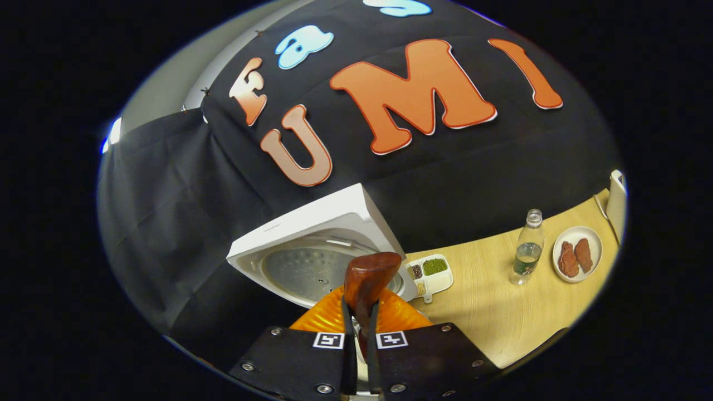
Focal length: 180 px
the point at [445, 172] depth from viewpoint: 0.423 m
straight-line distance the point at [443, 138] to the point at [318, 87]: 0.377 m
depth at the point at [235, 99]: 0.494 m
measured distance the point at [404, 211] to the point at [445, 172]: 0.188 m
